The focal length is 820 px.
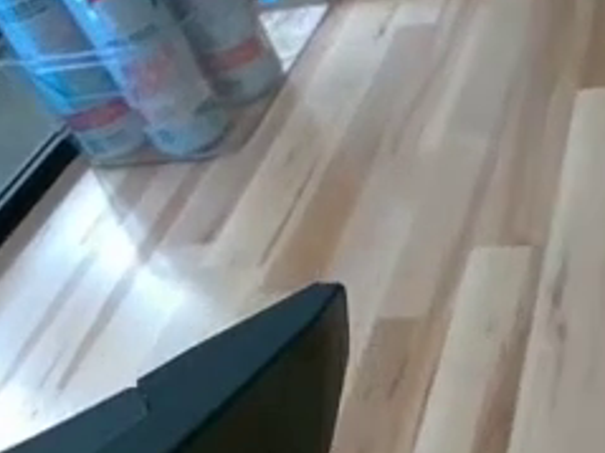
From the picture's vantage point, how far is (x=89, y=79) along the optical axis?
2.068 feet

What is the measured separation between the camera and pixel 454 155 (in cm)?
52.8

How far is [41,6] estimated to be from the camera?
1.969ft

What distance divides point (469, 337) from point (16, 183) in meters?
0.416

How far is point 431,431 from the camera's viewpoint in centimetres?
38.3

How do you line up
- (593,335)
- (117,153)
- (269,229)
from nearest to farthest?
(593,335), (269,229), (117,153)

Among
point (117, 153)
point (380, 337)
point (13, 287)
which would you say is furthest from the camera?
point (117, 153)

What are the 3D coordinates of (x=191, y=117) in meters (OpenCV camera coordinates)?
(-0.077, -0.080, 0.631)

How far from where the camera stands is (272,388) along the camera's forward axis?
0.084 metres

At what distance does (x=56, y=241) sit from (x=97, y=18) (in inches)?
6.38

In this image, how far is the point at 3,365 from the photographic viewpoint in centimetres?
55.7

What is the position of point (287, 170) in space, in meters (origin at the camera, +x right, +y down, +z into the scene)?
(-0.008, -0.039, 0.590)

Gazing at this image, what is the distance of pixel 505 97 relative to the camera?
1.809 feet

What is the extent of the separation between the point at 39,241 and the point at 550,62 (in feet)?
1.273

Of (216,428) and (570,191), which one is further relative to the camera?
(570,191)

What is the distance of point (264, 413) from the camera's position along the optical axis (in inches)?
3.24

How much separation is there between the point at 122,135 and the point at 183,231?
115 mm

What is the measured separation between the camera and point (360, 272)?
1.585 feet

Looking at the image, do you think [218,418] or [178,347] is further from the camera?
[178,347]

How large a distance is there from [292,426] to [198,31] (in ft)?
1.858

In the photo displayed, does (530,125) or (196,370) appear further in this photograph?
(530,125)

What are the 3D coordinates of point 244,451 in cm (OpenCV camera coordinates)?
(-0.5, 2.0, 7.9)

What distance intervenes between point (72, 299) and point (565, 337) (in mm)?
330
